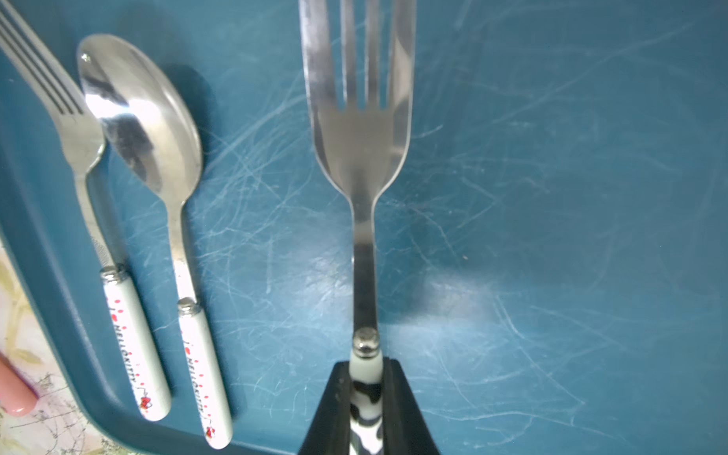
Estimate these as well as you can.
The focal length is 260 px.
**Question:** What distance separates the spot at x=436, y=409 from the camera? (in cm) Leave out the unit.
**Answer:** 13.1

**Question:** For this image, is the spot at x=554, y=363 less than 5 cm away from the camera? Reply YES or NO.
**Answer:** NO

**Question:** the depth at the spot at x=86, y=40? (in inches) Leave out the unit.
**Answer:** 3.3

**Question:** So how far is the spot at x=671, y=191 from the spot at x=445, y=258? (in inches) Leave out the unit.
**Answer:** 3.0

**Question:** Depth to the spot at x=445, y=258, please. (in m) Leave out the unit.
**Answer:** 0.105

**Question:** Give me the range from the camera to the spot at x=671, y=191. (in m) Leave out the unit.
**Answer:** 0.088

